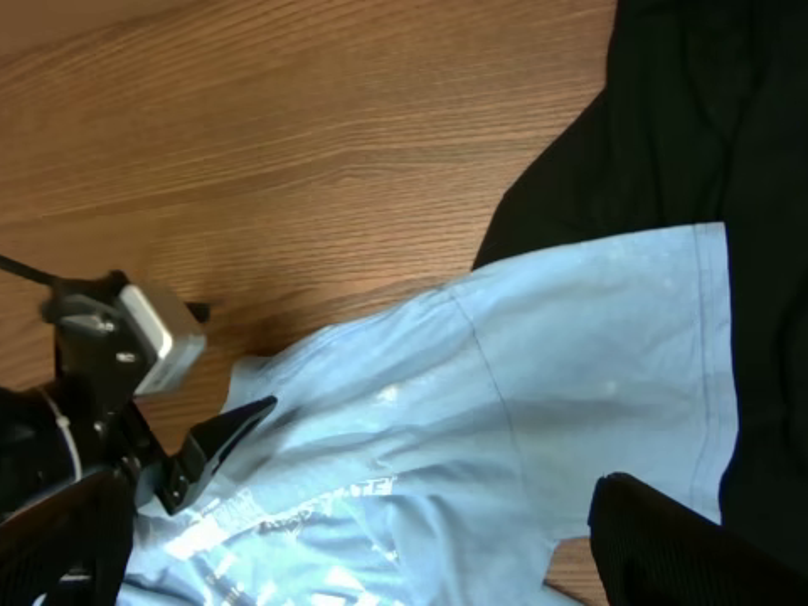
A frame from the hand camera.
Query: If I want the fingers aimed exactly at the black garment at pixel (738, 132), how do I shift them without going forward?
Result: That's 23.6 cm right and 2.6 cm up.
Query: For alignment with the cloth at pixel (536, 381), what lateral step should the arm take?
Result: Estimate: 11.8 cm right.
Query: What's the forward offset of the cloth at pixel (536, 381) from the fingertips along the tool axis?
Result: About 24.4 cm, forward only.
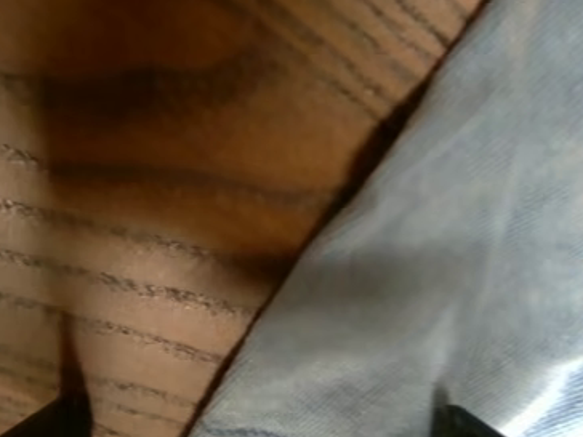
Query: If I want the fingers aimed exactly at the cloth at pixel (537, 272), how do I shift them without going forward?
Result: That's 4.6 cm right and 3.0 cm up.
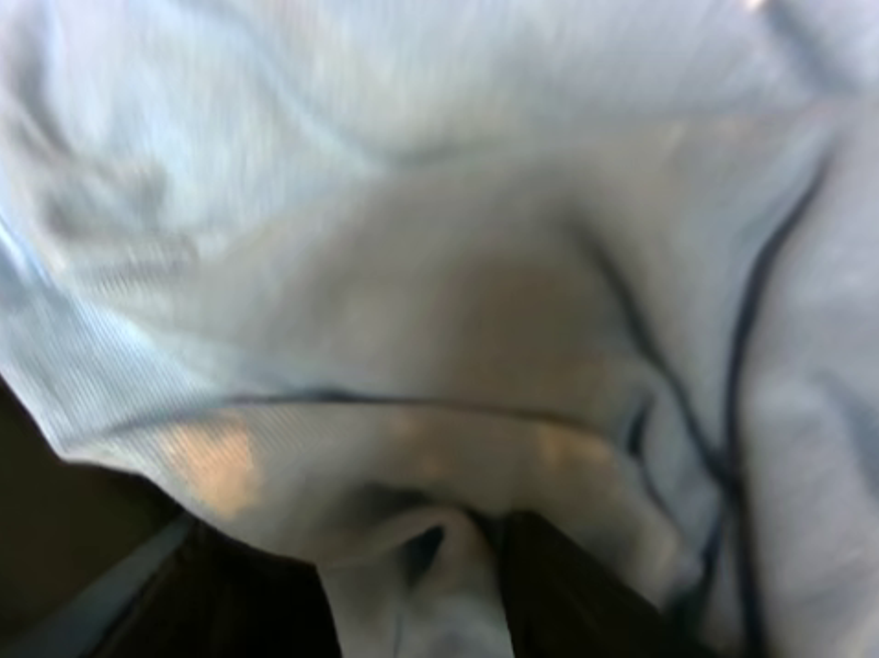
Query: If I want the fingers aimed exactly at the cloth at pixel (410, 265), how do I shift them without going forward?
Result: That's 0.8 cm right and 4.1 cm up.
